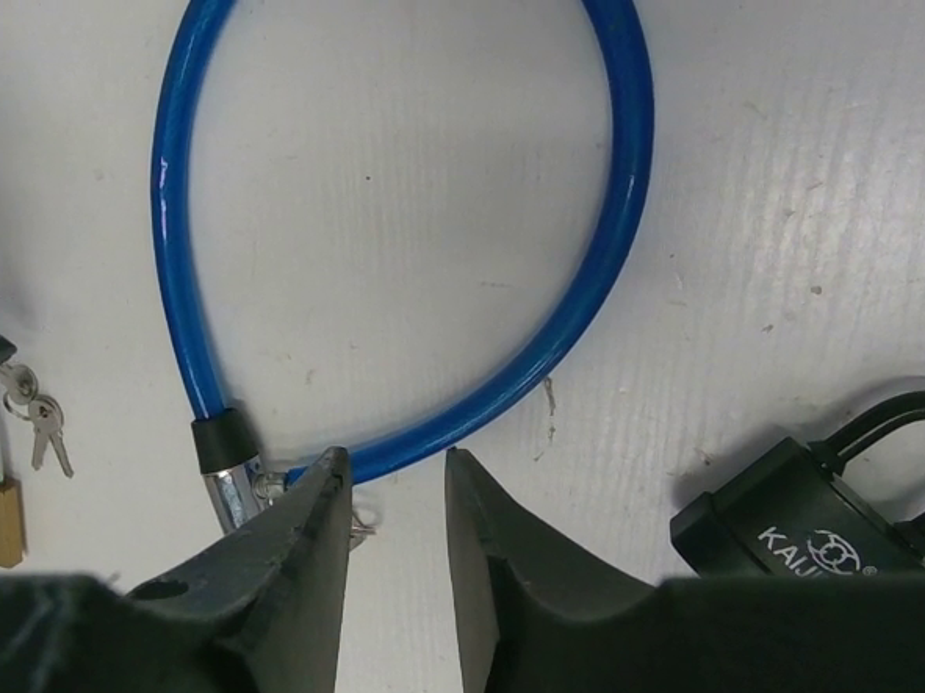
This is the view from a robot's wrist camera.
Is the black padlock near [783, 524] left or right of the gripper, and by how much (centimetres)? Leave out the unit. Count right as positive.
+11.2

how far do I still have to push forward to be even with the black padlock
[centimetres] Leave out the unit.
1.1

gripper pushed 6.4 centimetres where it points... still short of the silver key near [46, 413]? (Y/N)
Y.

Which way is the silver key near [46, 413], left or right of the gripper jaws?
left

